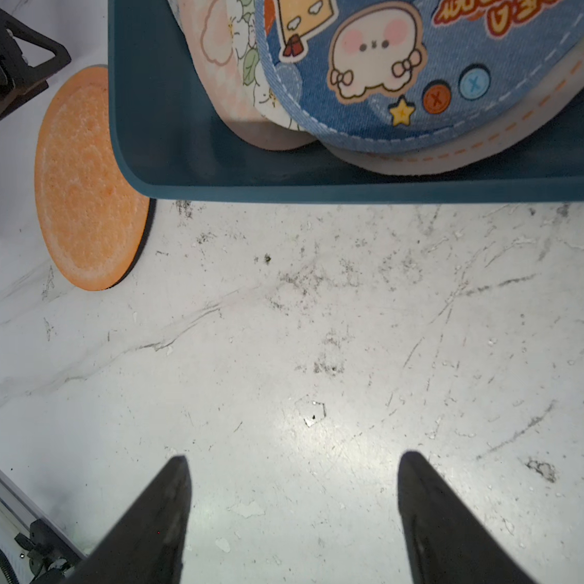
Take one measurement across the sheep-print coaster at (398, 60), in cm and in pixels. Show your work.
Actual span ≈ 15.1 cm
Opposite edges: (262, 63), (556, 63)
Span in pixels = 556 - 262 = 294 px
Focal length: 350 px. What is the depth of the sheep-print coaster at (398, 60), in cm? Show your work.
Distance from the camera = focal length * actual span / span in pixels = 350 * 15.1 / 294 = 18.0 cm
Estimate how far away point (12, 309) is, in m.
0.479
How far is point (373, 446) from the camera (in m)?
0.228
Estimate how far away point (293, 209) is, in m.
0.251
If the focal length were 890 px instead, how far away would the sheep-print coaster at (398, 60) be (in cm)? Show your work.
Distance from the camera = focal length * actual span / span in pixels = 890 * 15.1 / 294 = 45.7 cm
